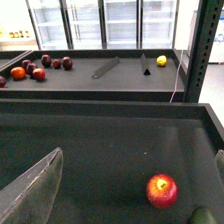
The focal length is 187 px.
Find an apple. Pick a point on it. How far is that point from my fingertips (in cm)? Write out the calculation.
Where the fingertips would meet: pixel (138, 155), depth ≈ 10.0 cm
Apple: pixel (162, 190), depth ≈ 45.7 cm
Ahead = object depth − fingertip depth = 45.7 − 10.0 = 35.7 cm
Right of the fingertips ≈ 8.7 cm
Down from the fingertips ≈ 16.6 cm
Straight-line distance = √(ahead² + right² + down²) = √(35.7² + 8.7² + 16.6²) = 40.3 cm
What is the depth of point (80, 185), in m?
0.542
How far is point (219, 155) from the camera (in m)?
0.098
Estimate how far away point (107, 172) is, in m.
0.579
